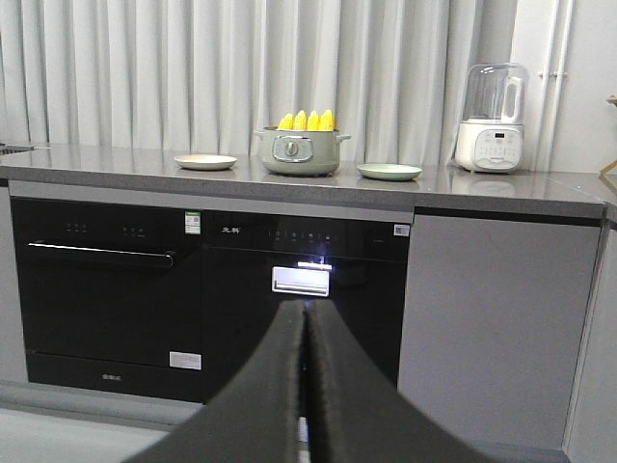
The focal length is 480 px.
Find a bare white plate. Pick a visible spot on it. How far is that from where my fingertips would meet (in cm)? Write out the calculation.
Where the fingertips would meet: at (308, 336), depth ≈ 12.0 cm
Bare white plate: at (189, 161), depth ≈ 145.9 cm
Ahead = object depth - fingertip depth = 145.9 - 12.0 = 133.9 cm
Right of the fingertips ≈ -35.9 cm
Down from the fingertips ≈ -19.6 cm
Total distance = sqrt(ahead^2 + right^2 + down^2) = sqrt(133.9^2 + (-35.9)^2 + (-19.6)^2) = 140.0 cm
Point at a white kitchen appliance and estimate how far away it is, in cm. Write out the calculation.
Location: (489, 145)
Opposite edges: (487, 170), (495, 64)
Apparent span = sqrt((495 - 487)^2 + (170 - 64)^2) = 106 px
Physical span ≈ 35.4 cm
Distance from the camera = focal length * physical span / apparent span = 480 * 35.4 / 106 = 160.3 cm
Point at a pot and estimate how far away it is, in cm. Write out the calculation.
Location: (290, 151)
Opposite edges: (260, 150), (338, 153)
Apparent span = sqrt((338 - 260)^2 + (153 - 150)^2) = 78 px
Physical span ≈ 23.3 cm
Distance from the camera = focal length * physical span / apparent span = 480 * 23.3 / 78 = 143.4 cm
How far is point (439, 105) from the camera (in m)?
1.777
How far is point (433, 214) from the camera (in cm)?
125.6
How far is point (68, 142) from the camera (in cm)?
206.6
